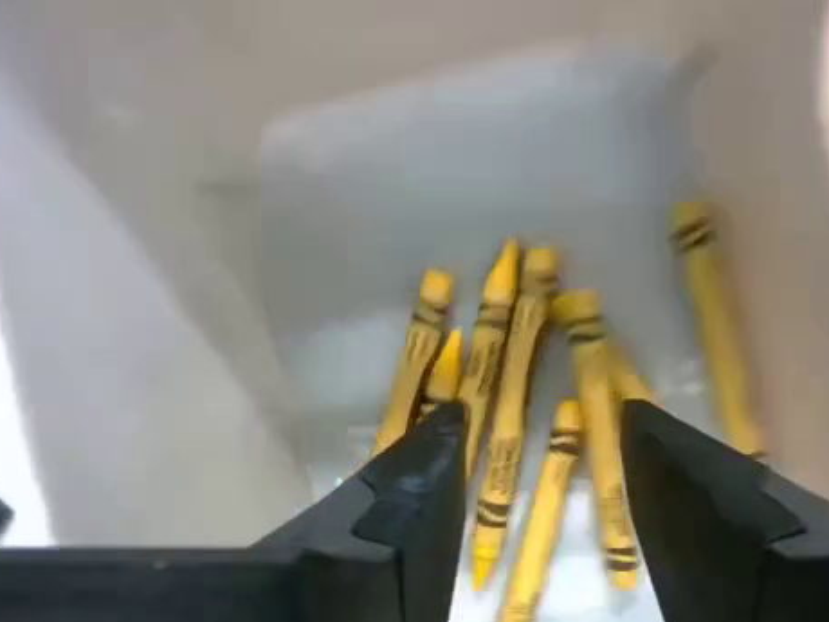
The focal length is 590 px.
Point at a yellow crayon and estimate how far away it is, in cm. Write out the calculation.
Pixel: (537, 282)
Edges: (476, 588), (544, 249)
Size in pixels = sqrt((544 - 476)^2 + (588 - 249)^2) = 346 px
Real size ≈ 9.0 cm
Depth = focal length * real size / size in pixels = 590 * 9.0 / 346 = 15.3 cm
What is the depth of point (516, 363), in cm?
14.6
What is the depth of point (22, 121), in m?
0.09
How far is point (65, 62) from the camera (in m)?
0.10
